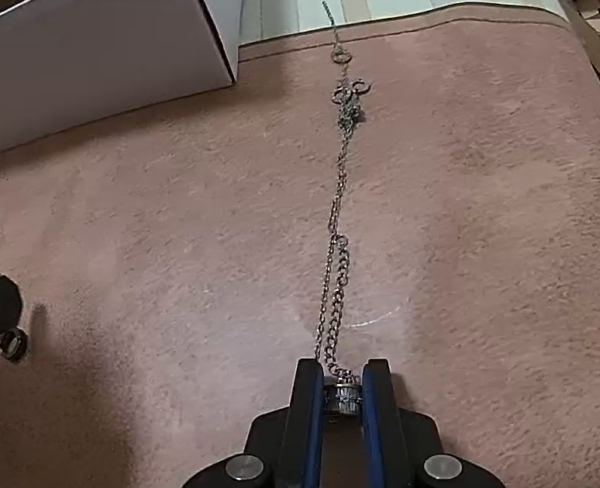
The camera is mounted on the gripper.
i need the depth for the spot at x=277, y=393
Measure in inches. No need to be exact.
Close to 5 in.
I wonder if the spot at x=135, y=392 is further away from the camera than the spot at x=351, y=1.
nope
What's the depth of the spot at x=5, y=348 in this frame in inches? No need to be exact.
It's about 6 in away.
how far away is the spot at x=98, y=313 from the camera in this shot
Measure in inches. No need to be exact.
The spot at x=98, y=313 sits about 6 in away.
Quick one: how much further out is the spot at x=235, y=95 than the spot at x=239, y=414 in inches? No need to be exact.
2 in, approximately.
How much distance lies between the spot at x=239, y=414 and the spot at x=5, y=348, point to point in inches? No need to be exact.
The distance is about 4 in.
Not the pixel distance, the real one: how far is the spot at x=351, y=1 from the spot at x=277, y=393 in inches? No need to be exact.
Straight line: 7 in.
